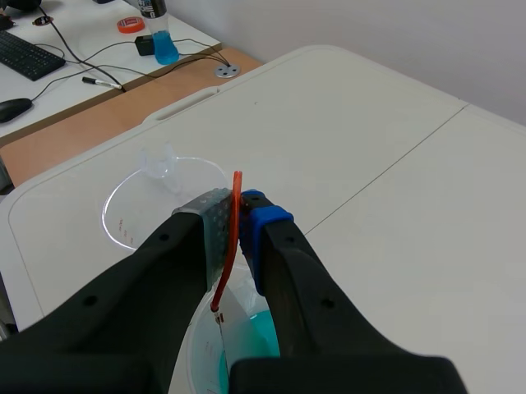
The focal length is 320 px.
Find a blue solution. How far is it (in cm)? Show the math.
Location: (167, 53)
Opposite edges: (154, 52), (172, 43)
Size in pixels = sqrt((172 - 154)**2 + (52 - 43)**2) = 20 px
Actual size ~ 5.7 cm
Depth = focal length * actual size / size in pixels = 320 * 5.7 / 20 = 91.2 cm
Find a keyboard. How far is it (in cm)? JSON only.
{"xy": [22, 57], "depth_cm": 98.6}
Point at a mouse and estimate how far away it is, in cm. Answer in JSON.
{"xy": [17, 107], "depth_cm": 81.5}
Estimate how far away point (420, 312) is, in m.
0.262
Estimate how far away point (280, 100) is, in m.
0.449
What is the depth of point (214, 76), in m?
0.899
